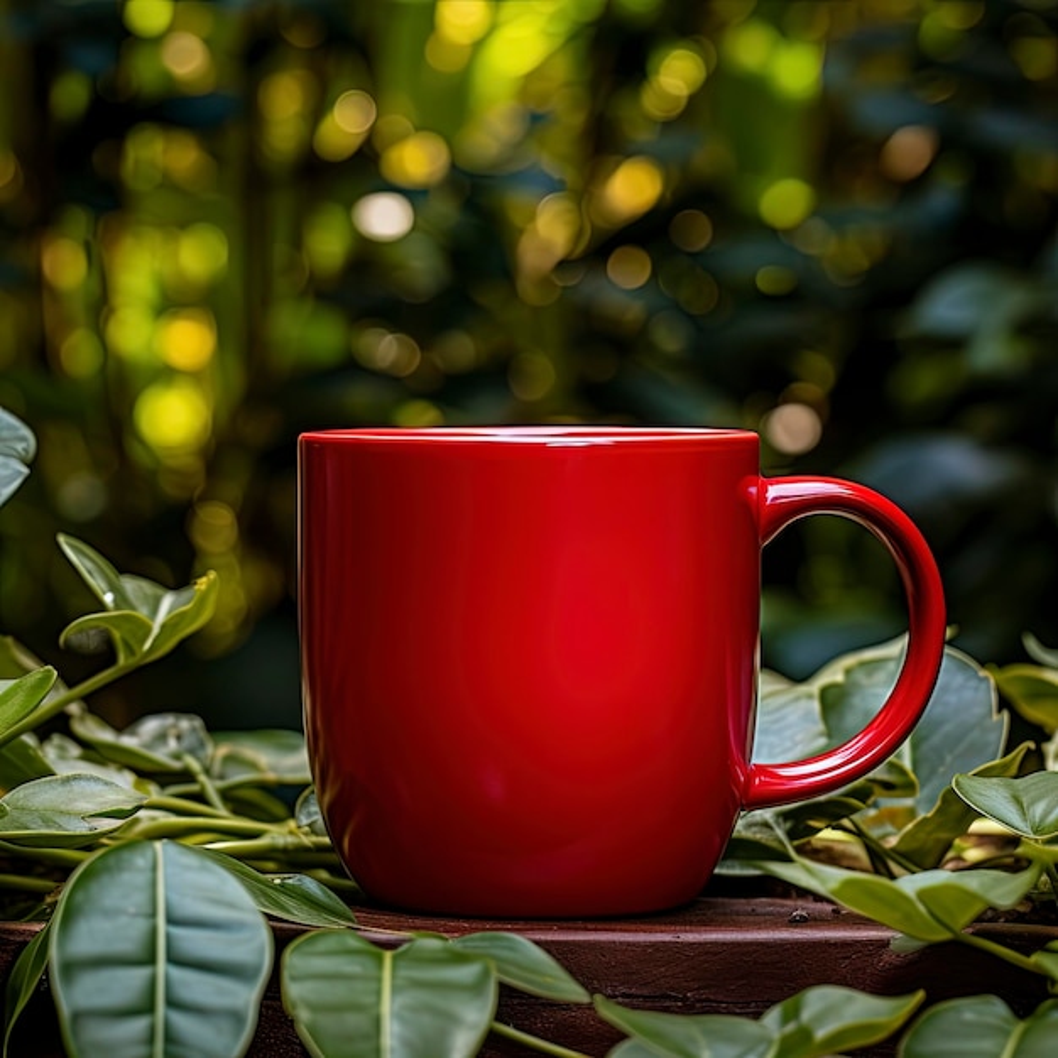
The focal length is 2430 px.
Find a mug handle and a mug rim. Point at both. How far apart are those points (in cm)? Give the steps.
Mug handle: pixel (918, 639), depth ≈ 46.6 cm
Mug rim: pixel (528, 435), depth ≈ 47.0 cm
Offset across the image ≈ 8.5 cm
Depth offset = 47.0 − 46.6 = 0.4 cm
Total distance = √(offset across the image² + depth offset²) = √(8.5² + 0.4²) = 8.5 cm
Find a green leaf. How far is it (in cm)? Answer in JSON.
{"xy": [910, 896], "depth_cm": 39.3}
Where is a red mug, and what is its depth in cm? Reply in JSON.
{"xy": [558, 659], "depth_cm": 44.6}
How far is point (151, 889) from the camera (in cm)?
38.9
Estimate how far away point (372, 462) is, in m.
0.447
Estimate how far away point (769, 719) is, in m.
0.524
